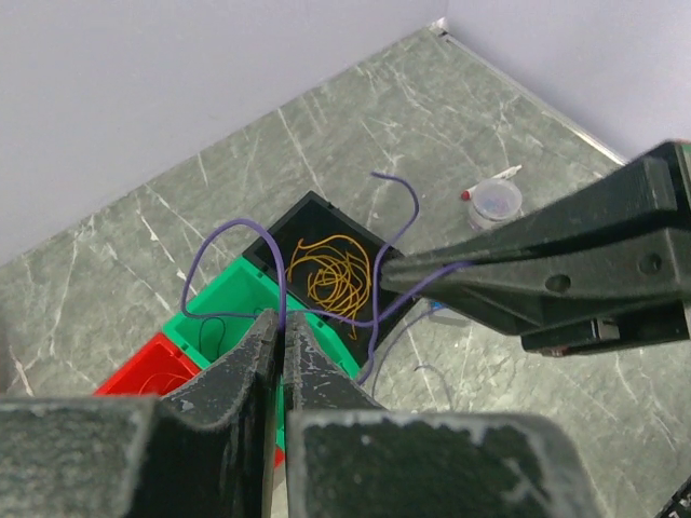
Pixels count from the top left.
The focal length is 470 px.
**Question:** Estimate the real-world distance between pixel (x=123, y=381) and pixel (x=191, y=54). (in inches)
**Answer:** 16.0 in

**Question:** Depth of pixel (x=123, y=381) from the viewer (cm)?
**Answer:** 45.8 cm

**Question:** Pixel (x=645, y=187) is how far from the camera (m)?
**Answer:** 0.180 m

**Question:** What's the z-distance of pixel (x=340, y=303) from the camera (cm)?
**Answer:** 57.9 cm

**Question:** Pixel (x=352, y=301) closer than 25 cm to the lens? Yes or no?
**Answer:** no

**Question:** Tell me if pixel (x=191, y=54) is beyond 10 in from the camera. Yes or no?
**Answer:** yes

